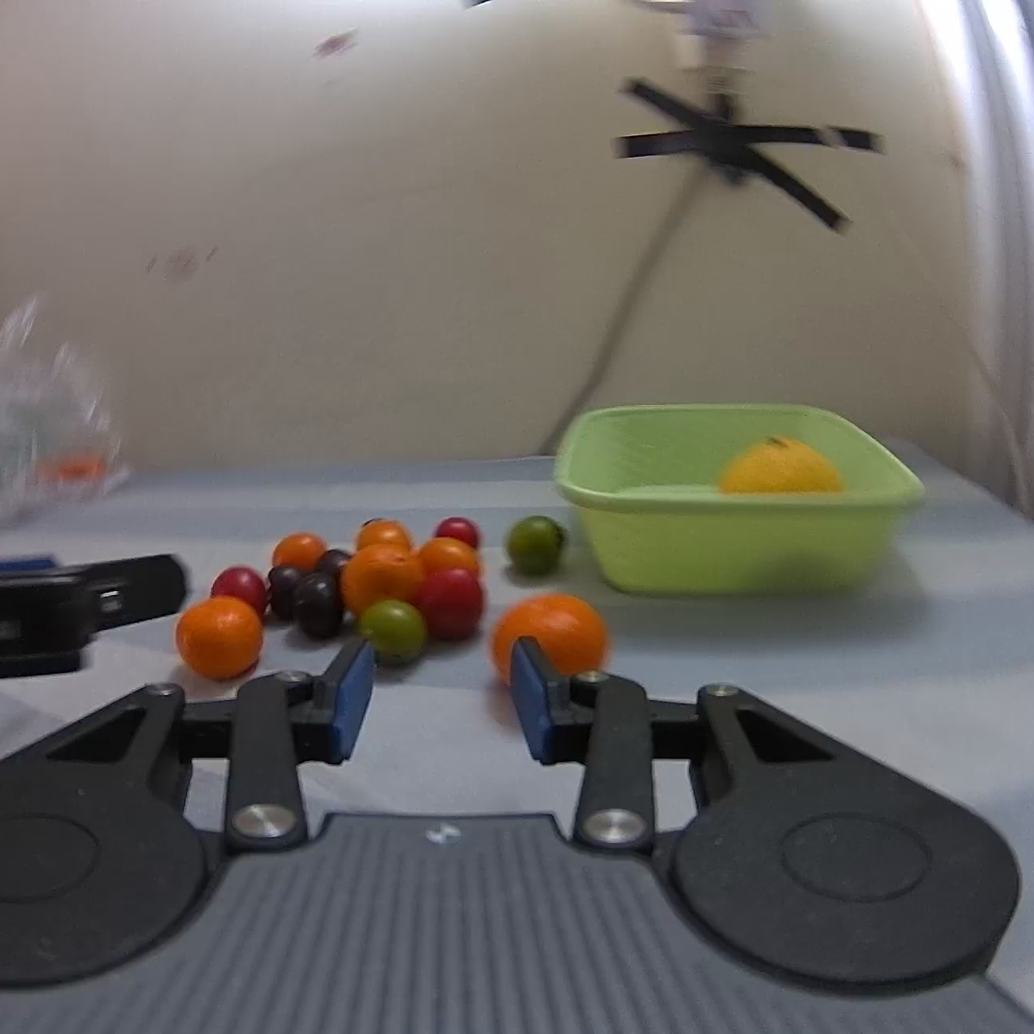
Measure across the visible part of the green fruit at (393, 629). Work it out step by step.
Actual span ~ 2.7 cm
Edges: (377, 603), (413, 661)
Span in pixels = sqrt((413 - 377)**2 + (661 - 603)**2) = 68 px
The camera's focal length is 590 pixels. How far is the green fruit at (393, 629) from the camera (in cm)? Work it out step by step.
Distance from the camera = focal length * actual span / span in pixels = 590 * 2.7 / 68 = 23.4 cm
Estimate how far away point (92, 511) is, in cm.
50.9
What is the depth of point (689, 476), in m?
0.370
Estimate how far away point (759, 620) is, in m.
0.224
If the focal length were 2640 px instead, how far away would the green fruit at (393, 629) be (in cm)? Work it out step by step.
Distance from the camera = focal length * actual span / span in pixels = 2640 * 2.7 / 68 = 104.8 cm
